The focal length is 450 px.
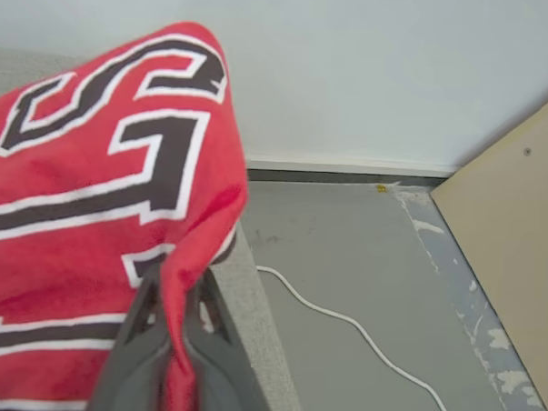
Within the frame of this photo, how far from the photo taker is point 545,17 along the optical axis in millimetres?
706

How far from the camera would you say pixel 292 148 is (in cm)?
74.9

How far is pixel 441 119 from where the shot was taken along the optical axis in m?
0.822

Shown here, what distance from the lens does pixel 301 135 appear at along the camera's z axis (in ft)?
2.397

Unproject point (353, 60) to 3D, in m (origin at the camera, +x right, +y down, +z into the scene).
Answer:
(0.102, -0.191, 0.645)

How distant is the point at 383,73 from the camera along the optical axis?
2.243 feet

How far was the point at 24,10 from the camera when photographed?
16.98 inches

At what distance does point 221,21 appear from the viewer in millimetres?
528

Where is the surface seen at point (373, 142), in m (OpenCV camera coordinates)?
(0.162, -0.104, 0.805)

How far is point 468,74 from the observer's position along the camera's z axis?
748 mm
